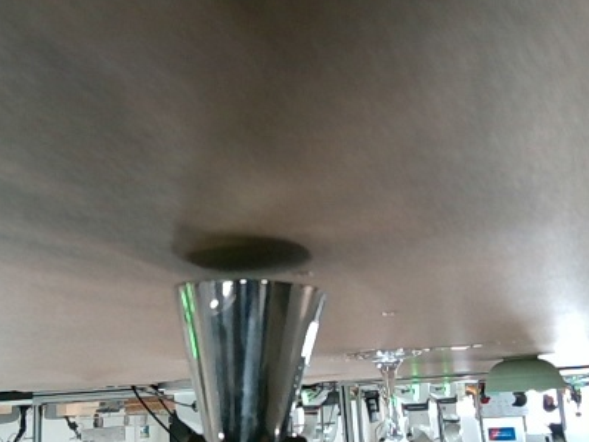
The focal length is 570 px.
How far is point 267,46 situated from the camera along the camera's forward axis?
0.210 feet

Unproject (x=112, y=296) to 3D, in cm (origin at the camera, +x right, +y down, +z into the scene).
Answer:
(-6.2, 2.6, 19.2)

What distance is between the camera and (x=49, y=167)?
0.289 feet

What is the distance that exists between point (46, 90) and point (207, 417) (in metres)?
0.092

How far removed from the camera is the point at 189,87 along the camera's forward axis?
70mm

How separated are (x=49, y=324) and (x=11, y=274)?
100 mm

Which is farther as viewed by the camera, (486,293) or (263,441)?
(486,293)

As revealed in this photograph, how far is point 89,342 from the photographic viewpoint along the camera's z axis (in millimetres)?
319

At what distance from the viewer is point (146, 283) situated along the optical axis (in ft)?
0.573

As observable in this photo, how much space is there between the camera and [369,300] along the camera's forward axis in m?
0.237

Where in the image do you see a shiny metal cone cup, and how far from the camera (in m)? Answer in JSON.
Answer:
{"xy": [247, 357], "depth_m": 0.129}

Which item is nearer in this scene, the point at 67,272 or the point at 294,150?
the point at 294,150

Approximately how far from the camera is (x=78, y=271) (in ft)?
0.505

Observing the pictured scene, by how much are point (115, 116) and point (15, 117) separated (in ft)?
0.041

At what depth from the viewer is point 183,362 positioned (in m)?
0.541

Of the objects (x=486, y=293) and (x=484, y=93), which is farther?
(x=486, y=293)

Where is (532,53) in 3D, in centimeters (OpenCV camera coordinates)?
(2.7, -1.9, 6.9)

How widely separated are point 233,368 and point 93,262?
48 mm
